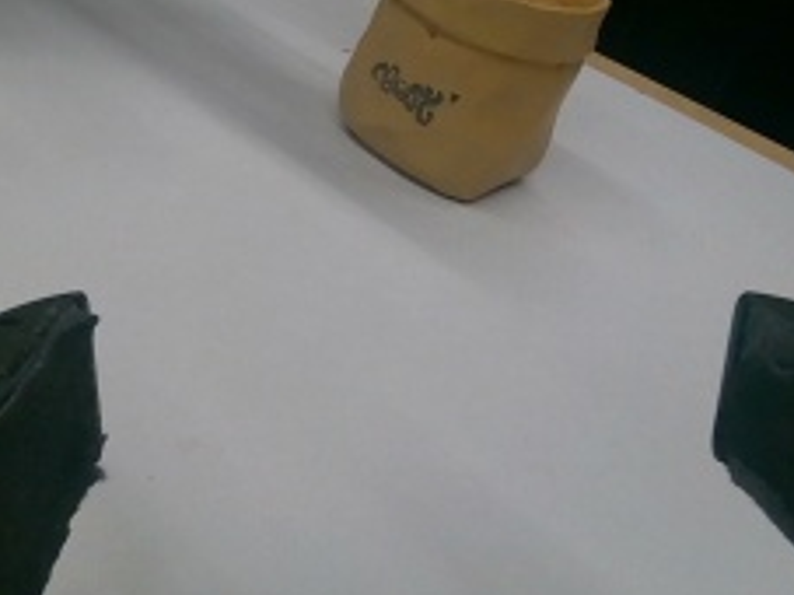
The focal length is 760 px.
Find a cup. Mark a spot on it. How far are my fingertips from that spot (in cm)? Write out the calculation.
Where the fingertips would meet: at (405, 324), depth ≈ 11.2 cm
Cup: at (470, 71), depth ≈ 25.9 cm
Forward = object depth - fingertip depth = 25.9 - 11.2 = 14.7 cm
Right of the fingertips ≈ 3.4 cm
Down from the fingertips ≈ -7.7 cm
Distance = sqrt(forward^2 + right^2 + down^2) = sqrt(14.7^2 + 3.4^2 + (-7.7)^2) = 16.9 cm
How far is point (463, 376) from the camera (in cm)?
21.4
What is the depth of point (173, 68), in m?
0.32
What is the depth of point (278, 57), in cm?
35.8
